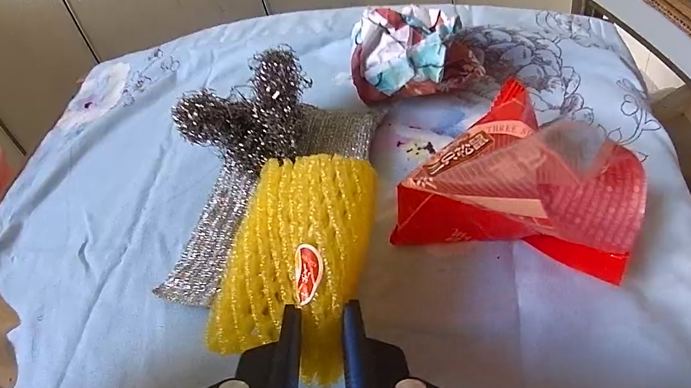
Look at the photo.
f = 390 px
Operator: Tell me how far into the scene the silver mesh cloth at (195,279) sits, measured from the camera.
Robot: about 16.6 cm
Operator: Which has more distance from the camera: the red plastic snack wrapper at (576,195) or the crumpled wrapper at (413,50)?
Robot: the crumpled wrapper
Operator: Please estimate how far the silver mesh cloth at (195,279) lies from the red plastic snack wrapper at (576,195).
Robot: about 15.6 cm
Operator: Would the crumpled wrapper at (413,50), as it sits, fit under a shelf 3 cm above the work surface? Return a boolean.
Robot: false
